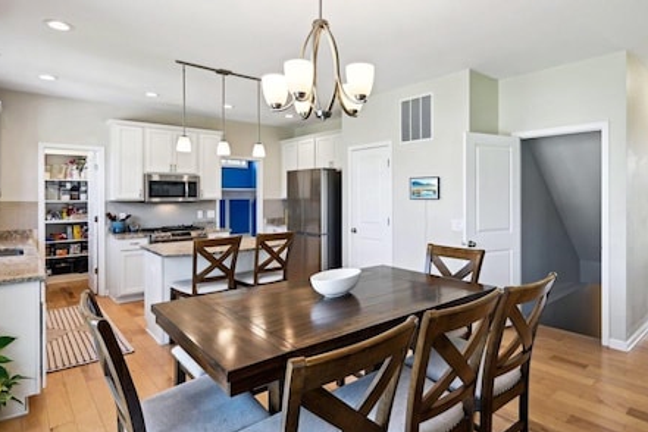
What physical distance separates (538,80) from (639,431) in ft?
9.93

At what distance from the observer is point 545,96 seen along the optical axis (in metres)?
3.79

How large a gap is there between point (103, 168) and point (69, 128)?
647 millimetres

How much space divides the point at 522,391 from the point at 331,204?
150 inches

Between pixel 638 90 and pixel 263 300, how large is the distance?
12.7 ft

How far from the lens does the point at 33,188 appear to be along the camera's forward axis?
17.3 ft

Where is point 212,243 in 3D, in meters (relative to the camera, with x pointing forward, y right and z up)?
(3.18, -0.85, -0.19)

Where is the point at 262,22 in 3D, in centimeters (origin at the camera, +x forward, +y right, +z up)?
(283, -44, 141)

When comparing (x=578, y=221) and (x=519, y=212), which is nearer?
(x=519, y=212)

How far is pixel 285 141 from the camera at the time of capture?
7.07 meters

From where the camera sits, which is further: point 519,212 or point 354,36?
point 519,212

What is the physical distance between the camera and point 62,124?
17.6ft

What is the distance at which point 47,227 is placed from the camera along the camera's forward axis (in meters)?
5.77

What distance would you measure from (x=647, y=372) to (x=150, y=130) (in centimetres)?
600

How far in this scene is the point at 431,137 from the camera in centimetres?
423

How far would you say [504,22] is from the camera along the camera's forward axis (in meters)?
2.75

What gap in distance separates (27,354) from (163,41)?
2.43 metres

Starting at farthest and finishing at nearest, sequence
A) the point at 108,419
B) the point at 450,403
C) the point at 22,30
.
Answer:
the point at 22,30, the point at 108,419, the point at 450,403

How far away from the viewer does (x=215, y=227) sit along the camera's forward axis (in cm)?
640

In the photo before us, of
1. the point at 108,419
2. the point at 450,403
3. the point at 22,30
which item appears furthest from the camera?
the point at 22,30

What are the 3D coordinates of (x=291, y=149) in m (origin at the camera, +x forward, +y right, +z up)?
(6.94, -0.54, 1.19)

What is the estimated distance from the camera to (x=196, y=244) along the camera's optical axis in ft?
10.0

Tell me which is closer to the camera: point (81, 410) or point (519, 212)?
point (81, 410)
